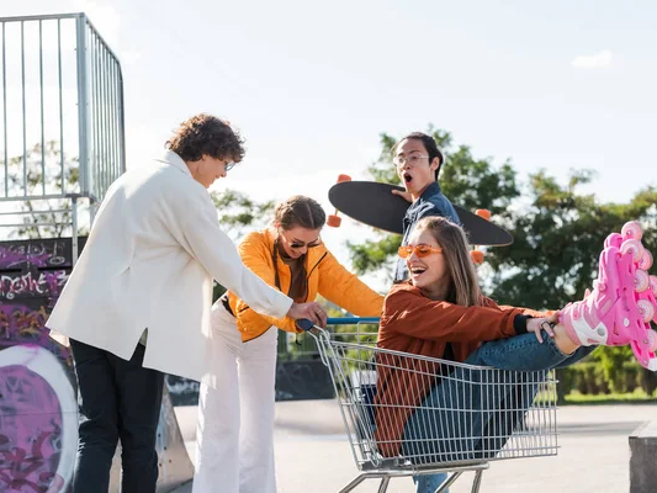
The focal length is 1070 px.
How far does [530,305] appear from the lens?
143 ft

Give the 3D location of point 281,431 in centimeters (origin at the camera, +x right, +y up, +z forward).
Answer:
(-79, -314, 1818)

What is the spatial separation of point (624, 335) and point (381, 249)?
141 feet

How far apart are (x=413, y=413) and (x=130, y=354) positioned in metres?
1.24

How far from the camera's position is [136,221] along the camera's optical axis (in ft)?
15.4

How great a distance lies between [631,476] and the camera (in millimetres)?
7080

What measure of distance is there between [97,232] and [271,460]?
213 centimetres

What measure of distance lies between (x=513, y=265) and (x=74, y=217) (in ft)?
133

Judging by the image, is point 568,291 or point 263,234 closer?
point 263,234

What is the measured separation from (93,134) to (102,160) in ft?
0.97

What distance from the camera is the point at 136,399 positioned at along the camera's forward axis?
470cm

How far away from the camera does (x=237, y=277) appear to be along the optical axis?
483 centimetres

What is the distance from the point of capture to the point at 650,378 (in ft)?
147

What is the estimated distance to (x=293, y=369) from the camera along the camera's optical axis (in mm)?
27233

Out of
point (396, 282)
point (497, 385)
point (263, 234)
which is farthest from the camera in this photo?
point (263, 234)

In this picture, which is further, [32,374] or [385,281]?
[385,281]

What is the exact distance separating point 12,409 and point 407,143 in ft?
9.83

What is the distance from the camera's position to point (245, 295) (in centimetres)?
489

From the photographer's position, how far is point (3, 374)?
6.77 meters

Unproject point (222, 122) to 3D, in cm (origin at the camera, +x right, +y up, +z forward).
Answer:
(-50, 58, 504)

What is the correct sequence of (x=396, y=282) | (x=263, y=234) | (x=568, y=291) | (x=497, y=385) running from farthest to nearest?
(x=568, y=291) > (x=263, y=234) > (x=396, y=282) > (x=497, y=385)

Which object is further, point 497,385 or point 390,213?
point 390,213

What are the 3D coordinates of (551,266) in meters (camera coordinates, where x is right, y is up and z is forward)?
(9.51, -0.87, 45.69)
